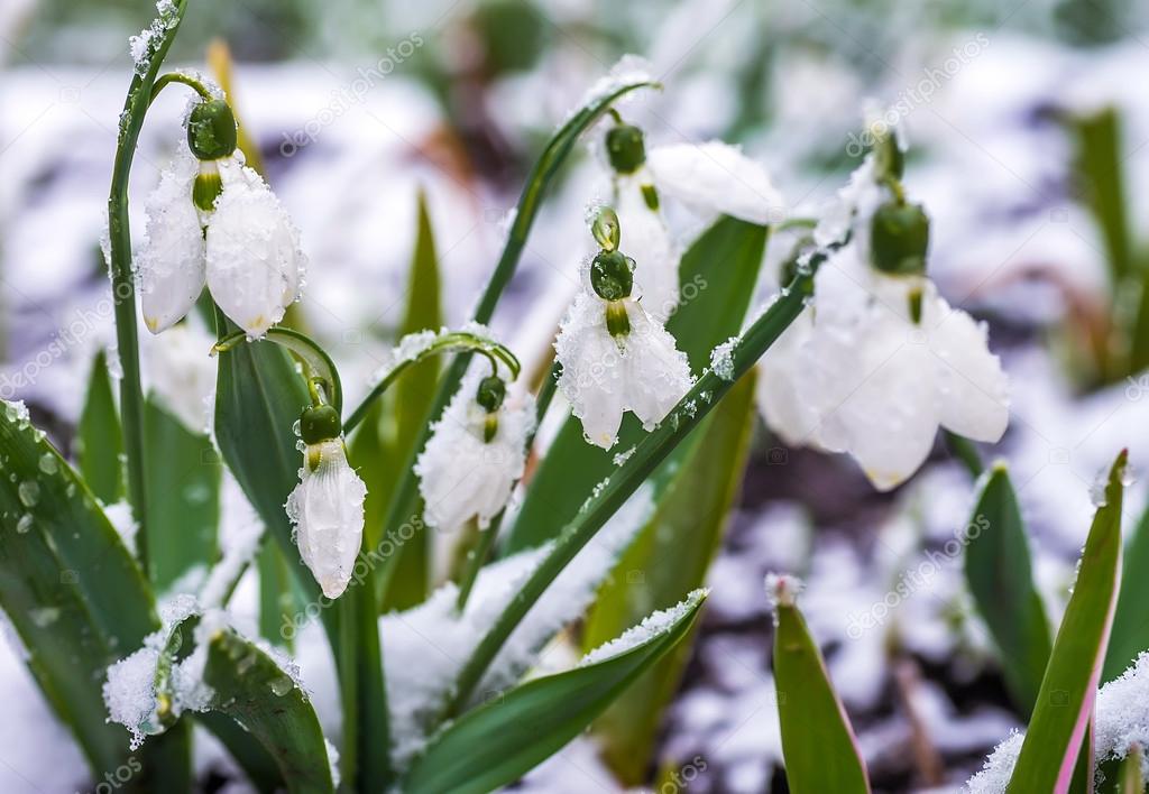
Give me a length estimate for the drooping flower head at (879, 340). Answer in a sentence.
The real-world length of the drooping flower head at (879, 340) comes to approximately 4.9 cm.
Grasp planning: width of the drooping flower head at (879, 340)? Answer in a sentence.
A grasp on the drooping flower head at (879, 340) requires a jaw opening of about 3.2 cm.
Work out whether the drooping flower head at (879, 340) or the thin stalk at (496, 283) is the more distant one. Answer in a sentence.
Between the drooping flower head at (879, 340) and the thin stalk at (496, 283), the object deeper in the scene is the thin stalk.
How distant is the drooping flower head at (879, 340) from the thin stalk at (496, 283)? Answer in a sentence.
Measured point to point, the thin stalk at (496, 283) and the drooping flower head at (879, 340) are 6.7 cm apart.
